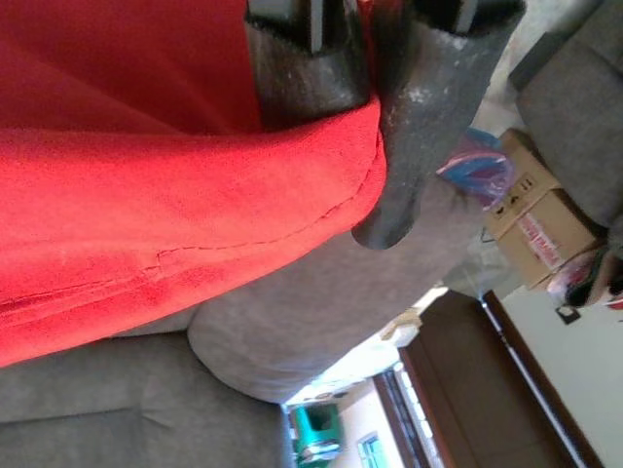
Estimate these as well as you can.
- Range to the red fabric at (175, 214) in millimetres?
- Around 58 mm.
- How distant is the spot at (568, 103) from the red fabric at (175, 214) in millimetres?
- roughly 1064 mm
- Camera-to-spot at (542, 29) range in millimetres?
- That's 951 mm.
